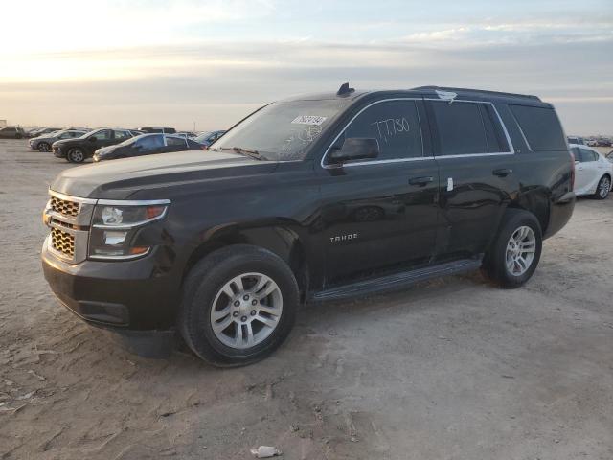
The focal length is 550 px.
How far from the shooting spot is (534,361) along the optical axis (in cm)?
404

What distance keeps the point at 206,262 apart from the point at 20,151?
1462 inches

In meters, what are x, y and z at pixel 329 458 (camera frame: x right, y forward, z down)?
(0.11, 2.82, 1.17)

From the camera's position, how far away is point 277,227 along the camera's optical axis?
3.94 m

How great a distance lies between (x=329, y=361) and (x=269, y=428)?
95 centimetres

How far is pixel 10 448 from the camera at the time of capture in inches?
112

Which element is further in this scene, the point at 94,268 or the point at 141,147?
the point at 141,147

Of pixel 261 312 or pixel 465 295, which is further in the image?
pixel 465 295

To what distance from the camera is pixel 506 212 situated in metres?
5.59

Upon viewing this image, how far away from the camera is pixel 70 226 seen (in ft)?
11.8

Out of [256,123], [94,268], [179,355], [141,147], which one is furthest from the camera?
[141,147]

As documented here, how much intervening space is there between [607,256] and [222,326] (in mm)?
5996

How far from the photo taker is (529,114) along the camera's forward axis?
601 cm

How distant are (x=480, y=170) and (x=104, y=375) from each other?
12.1 ft

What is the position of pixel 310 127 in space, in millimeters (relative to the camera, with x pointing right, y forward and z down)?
(35, 4445, -822)

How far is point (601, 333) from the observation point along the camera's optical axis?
4.64 metres

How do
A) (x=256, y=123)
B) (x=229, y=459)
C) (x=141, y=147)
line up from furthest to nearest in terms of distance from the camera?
(x=141, y=147) → (x=256, y=123) → (x=229, y=459)

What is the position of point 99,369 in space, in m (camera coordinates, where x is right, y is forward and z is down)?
(-1.41, 3.75, 0.95)

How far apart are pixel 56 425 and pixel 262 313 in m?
1.46

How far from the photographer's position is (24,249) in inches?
273

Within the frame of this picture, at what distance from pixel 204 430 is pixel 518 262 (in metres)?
4.01

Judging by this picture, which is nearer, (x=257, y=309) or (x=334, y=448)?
(x=334, y=448)

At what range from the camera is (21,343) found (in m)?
4.12
